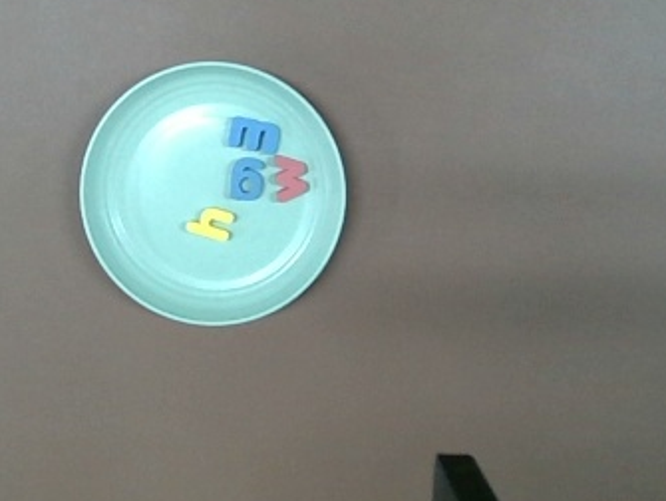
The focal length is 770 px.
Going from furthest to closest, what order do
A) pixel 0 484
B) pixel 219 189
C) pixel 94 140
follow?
pixel 0 484
pixel 219 189
pixel 94 140

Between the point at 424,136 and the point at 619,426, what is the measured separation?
0.285 metres

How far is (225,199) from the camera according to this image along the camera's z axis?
0.592 meters

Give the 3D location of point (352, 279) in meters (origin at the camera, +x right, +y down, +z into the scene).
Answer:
(0.014, 0.022, 0.616)

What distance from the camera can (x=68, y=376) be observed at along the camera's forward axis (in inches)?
24.24

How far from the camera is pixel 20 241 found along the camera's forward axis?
1.939 ft

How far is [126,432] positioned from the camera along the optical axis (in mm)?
628

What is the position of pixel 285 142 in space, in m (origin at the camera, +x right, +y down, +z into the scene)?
(-0.037, -0.083, 0.585)

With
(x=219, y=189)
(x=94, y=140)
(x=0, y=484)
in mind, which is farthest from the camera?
(x=0, y=484)

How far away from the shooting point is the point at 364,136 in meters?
0.594

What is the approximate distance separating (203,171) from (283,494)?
0.274 metres

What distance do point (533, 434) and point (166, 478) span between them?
30.2cm

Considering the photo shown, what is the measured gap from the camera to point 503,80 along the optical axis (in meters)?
0.593

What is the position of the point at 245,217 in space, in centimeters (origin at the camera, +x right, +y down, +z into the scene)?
(-6.9, -2.6, 59.6)

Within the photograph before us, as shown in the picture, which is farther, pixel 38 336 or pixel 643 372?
pixel 643 372

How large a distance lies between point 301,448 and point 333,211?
20.0cm

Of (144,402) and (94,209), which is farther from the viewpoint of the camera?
(144,402)

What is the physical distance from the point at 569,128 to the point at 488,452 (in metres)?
0.268

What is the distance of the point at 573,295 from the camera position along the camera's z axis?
2.068 ft

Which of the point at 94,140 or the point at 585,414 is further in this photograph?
the point at 585,414

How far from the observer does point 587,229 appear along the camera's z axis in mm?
621

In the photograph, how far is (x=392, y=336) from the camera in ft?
2.058

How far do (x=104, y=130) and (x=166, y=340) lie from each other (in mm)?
176
